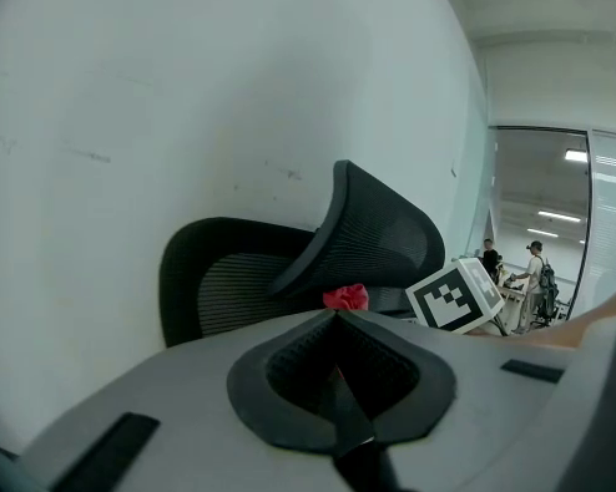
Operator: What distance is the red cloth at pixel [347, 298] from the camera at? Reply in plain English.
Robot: 25.8 cm, roughly.
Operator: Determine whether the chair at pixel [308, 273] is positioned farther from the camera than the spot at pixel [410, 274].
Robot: no
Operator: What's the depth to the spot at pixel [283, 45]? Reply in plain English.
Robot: Estimated at 20.7 cm.
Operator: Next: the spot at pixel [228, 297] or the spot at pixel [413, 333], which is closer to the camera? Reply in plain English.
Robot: The spot at pixel [413, 333] is closer to the camera.
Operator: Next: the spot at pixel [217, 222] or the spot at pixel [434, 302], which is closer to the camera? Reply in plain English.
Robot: The spot at pixel [434, 302] is nearer.
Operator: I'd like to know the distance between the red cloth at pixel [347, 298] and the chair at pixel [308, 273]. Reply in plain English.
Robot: About 13.5 cm.
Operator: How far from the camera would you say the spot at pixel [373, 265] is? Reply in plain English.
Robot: 28.4 cm, roughly.
